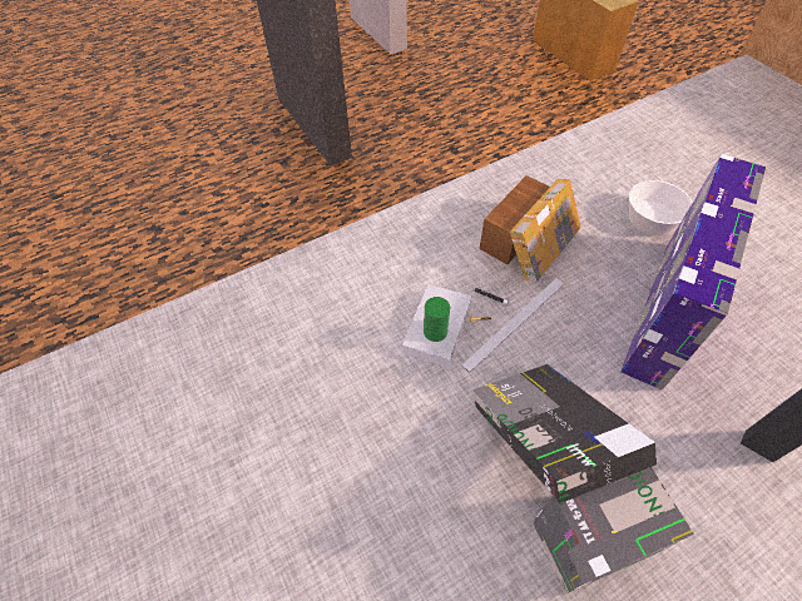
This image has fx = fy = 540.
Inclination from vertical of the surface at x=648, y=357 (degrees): 0°
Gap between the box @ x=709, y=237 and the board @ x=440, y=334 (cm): 18.1cm
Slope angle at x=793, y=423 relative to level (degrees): 90°
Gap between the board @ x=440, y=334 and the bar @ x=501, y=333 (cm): 1.3cm
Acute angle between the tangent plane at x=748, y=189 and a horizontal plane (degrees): 0°
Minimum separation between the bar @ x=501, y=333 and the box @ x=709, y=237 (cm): 9.6cm
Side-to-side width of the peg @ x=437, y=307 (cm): 2.8cm
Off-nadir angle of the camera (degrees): 36°
